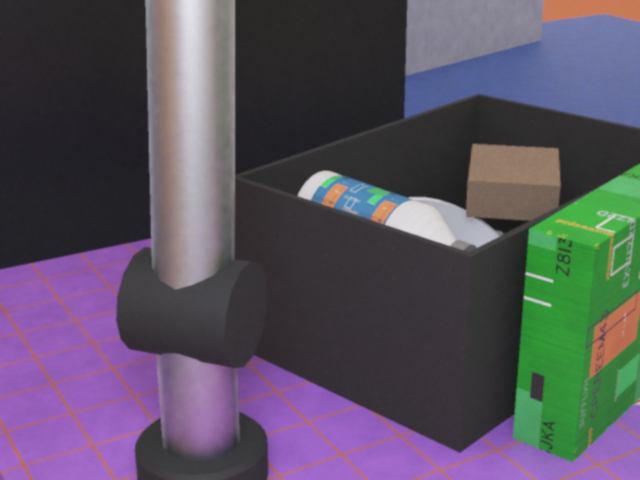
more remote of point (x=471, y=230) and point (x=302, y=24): point (x=302, y=24)
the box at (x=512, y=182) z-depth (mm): 998
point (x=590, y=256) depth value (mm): 762
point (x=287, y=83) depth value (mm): 1560
